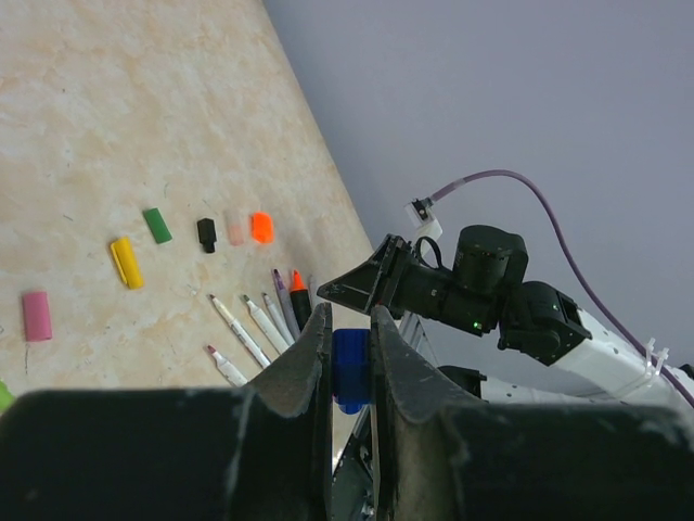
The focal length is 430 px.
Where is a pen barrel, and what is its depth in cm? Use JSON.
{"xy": [299, 297], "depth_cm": 51.9}
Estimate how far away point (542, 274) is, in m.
0.786
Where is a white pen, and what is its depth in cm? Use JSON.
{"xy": [230, 319], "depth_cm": 41.4}
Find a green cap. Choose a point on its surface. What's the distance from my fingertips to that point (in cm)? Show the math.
Where the fingertips would meet: at (355, 315), depth: about 14.9 cm
Green cap: at (155, 221), depth: about 37.0 cm
Forward = object depth - fingertip depth = 37.0 - 14.9 = 22.1 cm
Right of the fingertips: about -17.4 cm
Down from the fingertips: about -5.3 cm
Distance = sqrt(forward^2 + right^2 + down^2) = sqrt(22.1^2 + (-17.4)^2 + (-5.3)^2) = 28.6 cm
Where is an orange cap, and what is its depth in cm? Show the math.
Pixel: (261, 221)
Edges: (262, 213), (262, 242)
Size in the image = 242 - 213 = 29 px
Actual size: about 3.5 cm
Distance from the camera = focal length * actual size / size in the image = 430 * 3.5 / 29 = 51.9 cm
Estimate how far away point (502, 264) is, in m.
0.431
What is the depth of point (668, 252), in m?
0.714
